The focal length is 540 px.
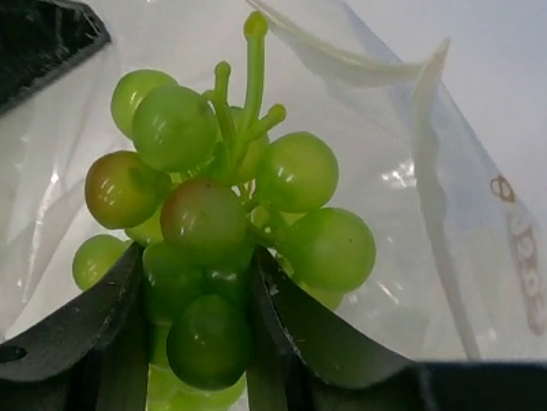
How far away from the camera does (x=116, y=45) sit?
0.362 metres

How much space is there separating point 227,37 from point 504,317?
233 millimetres

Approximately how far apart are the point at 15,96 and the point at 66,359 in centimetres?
8.6

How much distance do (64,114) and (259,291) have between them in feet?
0.986

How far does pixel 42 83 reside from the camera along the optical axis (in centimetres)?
13.4

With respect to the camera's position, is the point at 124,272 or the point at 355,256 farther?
the point at 355,256

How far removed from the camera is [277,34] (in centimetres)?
34.3

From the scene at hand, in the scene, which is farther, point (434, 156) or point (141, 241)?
point (434, 156)

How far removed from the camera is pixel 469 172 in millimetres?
313

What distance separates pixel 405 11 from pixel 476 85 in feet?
0.208

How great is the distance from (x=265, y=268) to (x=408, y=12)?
268 mm

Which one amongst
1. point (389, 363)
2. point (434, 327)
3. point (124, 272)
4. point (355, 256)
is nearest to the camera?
point (389, 363)

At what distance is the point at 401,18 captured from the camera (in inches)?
13.22

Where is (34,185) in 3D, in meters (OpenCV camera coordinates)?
(-0.165, -0.014, 0.352)

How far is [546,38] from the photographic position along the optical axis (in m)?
0.321

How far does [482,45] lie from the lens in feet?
1.068

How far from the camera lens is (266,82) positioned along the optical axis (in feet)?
1.112

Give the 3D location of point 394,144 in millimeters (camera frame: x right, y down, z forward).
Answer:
(70, -36, 322)

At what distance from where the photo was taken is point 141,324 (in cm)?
9.9

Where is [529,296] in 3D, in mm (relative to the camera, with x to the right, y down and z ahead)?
(133, 47, 298)

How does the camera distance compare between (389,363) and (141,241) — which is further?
(141,241)

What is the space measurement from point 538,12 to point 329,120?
13.6 cm

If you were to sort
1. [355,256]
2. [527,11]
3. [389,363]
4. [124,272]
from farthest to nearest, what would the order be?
1. [527,11]
2. [355,256]
3. [124,272]
4. [389,363]
